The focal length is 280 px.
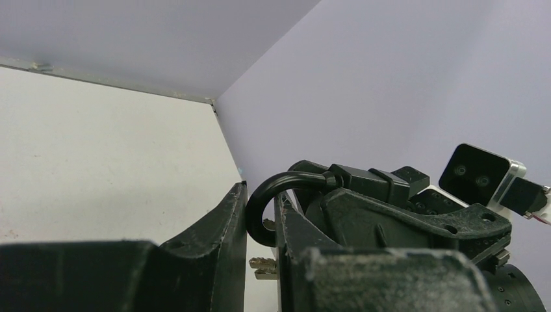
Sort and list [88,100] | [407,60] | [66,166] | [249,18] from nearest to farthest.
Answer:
1. [66,166]
2. [88,100]
3. [407,60]
4. [249,18]

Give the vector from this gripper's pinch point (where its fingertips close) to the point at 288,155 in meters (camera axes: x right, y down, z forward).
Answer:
(0.050, -0.031, 0.732)

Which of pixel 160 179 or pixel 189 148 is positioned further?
pixel 189 148

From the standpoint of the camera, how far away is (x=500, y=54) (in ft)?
1.962

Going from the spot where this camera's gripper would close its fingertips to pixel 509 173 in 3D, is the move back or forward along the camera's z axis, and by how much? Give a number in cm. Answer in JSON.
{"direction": "forward", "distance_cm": 2.1}

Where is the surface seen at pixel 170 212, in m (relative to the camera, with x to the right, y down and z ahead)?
(-0.245, 0.127, 0.666)

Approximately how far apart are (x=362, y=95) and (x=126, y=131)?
0.616 meters

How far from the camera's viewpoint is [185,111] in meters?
0.875

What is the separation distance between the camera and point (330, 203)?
134 mm

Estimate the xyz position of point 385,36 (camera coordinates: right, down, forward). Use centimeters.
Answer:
(29.0, -32.1, 72.6)

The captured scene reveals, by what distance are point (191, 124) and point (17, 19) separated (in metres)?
0.438

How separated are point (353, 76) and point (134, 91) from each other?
0.604 meters

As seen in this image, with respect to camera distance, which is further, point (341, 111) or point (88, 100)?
point (341, 111)

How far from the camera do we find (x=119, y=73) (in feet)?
2.463

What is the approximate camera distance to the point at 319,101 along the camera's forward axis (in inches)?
32.79

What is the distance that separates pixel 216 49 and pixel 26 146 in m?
0.517

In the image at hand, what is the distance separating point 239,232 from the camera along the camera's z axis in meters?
0.092

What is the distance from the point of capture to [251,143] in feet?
3.206

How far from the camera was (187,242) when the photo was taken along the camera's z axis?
0.247ft

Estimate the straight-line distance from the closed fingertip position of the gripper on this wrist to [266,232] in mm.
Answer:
25

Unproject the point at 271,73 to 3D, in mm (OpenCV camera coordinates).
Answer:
(-7, -283, 929)

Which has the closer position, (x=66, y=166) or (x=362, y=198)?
(x=362, y=198)

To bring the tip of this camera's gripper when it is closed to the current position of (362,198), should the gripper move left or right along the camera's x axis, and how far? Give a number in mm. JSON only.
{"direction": "right", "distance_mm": 48}

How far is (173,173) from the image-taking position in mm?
728

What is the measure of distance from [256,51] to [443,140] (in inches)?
23.81

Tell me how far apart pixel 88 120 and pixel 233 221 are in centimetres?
67.8

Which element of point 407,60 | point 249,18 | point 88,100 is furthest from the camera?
point 249,18
